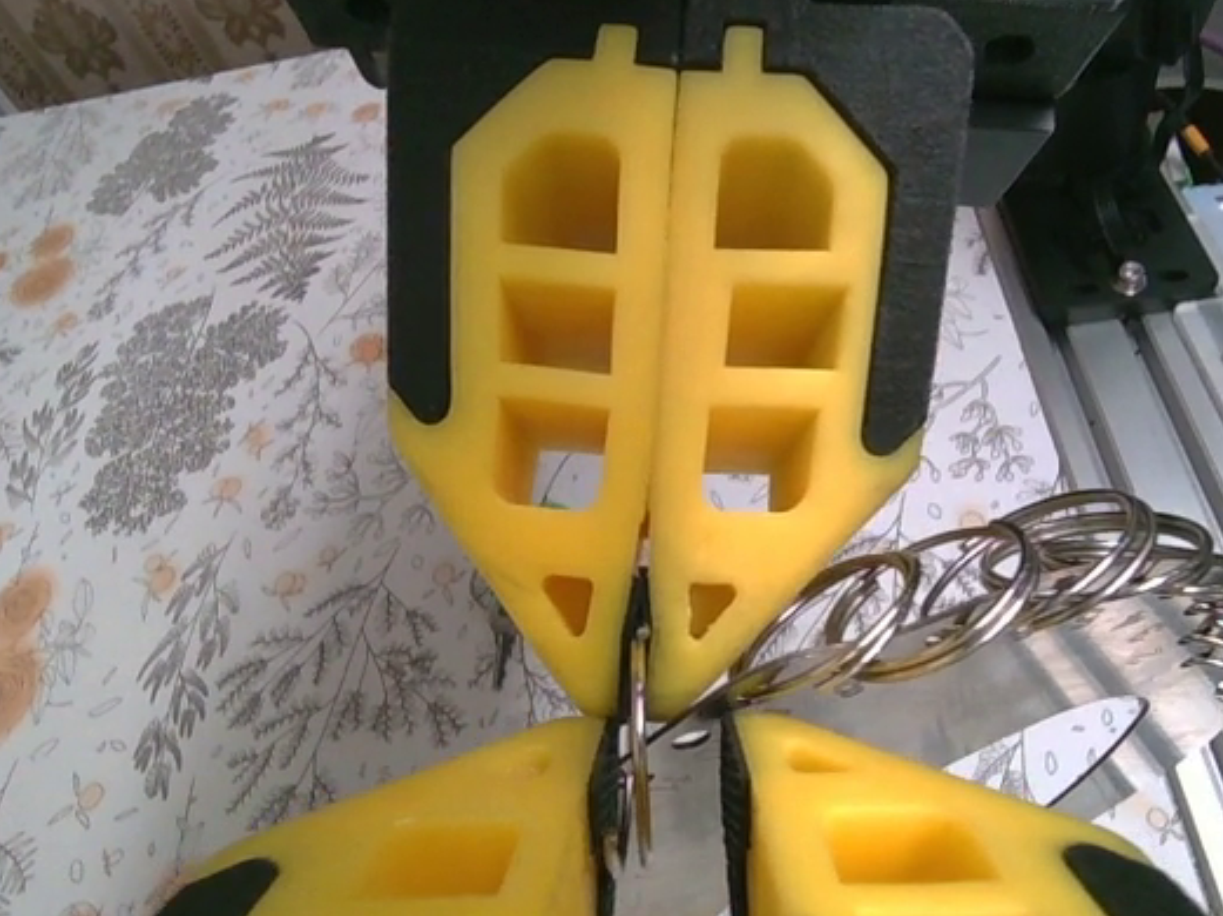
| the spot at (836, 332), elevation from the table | 23.6 cm |
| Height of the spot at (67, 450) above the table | 0.0 cm |
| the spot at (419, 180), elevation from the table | 25.4 cm |
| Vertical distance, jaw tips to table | 20.7 cm |
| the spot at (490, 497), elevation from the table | 23.3 cm |
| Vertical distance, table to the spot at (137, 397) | 0.0 cm |
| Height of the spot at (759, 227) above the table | 23.9 cm |
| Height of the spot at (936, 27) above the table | 25.5 cm |
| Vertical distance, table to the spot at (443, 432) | 23.8 cm |
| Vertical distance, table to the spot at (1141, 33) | 9.2 cm |
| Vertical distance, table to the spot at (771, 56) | 25.6 cm |
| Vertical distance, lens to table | 30.1 cm |
